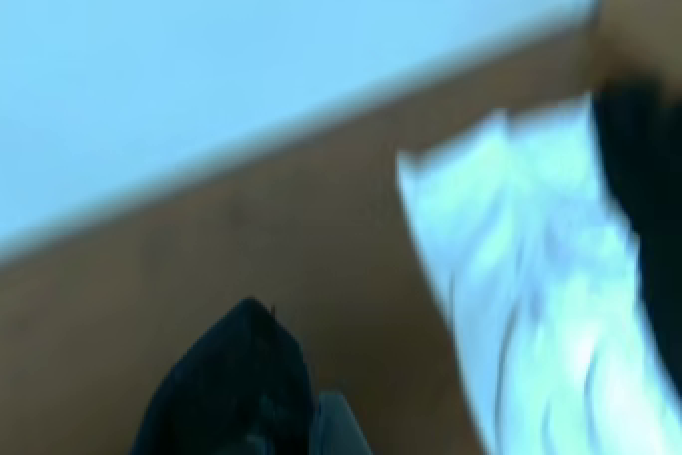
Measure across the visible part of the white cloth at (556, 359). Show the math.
Actual size ≈ 13.3 cm
Opposite edges: (465, 390), (649, 329)
Size in pixels = √((649 - 465)² + (390 - 329)²) = 194 px
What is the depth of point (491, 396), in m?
0.46
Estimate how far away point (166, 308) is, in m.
0.56
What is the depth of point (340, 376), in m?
0.49
